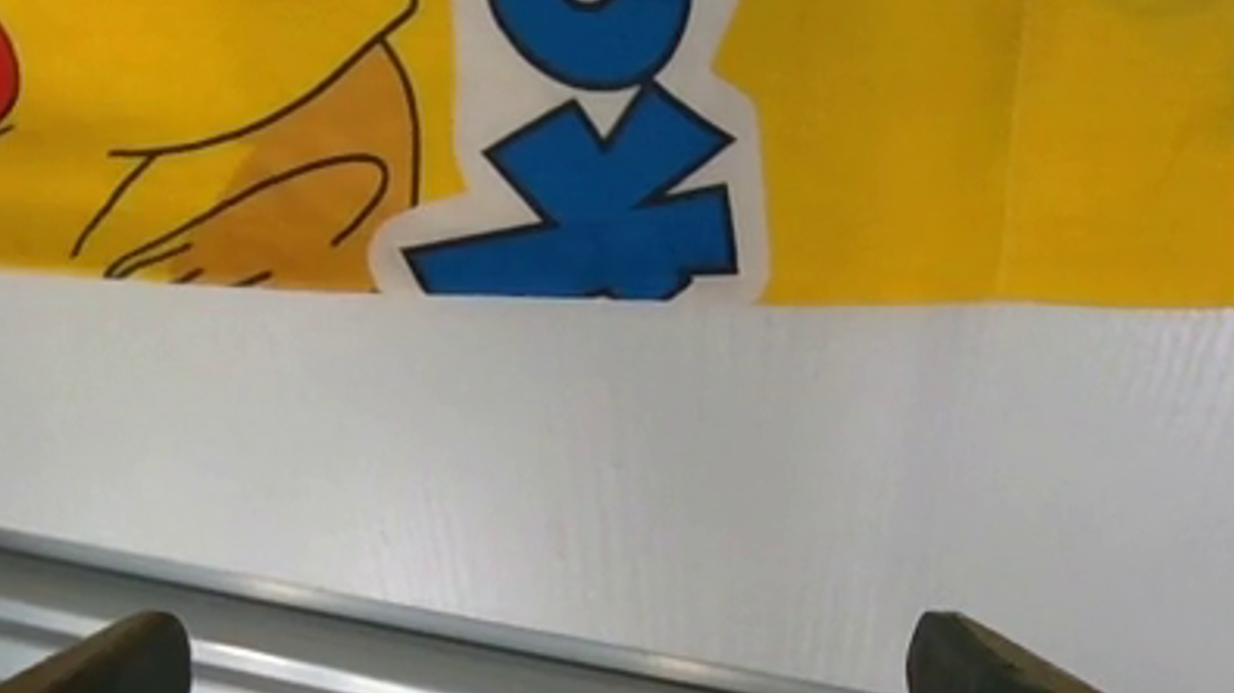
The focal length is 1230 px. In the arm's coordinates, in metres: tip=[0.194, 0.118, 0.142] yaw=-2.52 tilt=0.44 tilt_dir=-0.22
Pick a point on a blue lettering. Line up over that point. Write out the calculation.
Blue lettering: at (613, 235)
Spot straight below the gripper: (740, 253)
Offset right in the image ~ -0.028 m
Offset up in the image ~ 0.000 m
Image right, in the arm's axes = (cos(yaw), sin(yaw)) = (cos(-2.52), sin(-2.52)) = (-0.813, -0.582)
Image up, in the arm's axes = (-sin(yaw), cos(yaw)) = (0.582, -0.813)
Move = offset right * image right + offset up * image up = -0.028 * (-0.813, -0.582) + 0.000 * (0.582, -0.813) = (0.023, 0.016) m
Goal = tip + move = (0.194, 0.118) + (0.023, 0.016) = (0.217, 0.134) m
Length of the move = sqrt(0.023**2 + 0.016**2) = 0.028 m
Lined up to begin with (within 0.02 m)? 0.028 >= 0.02, so no
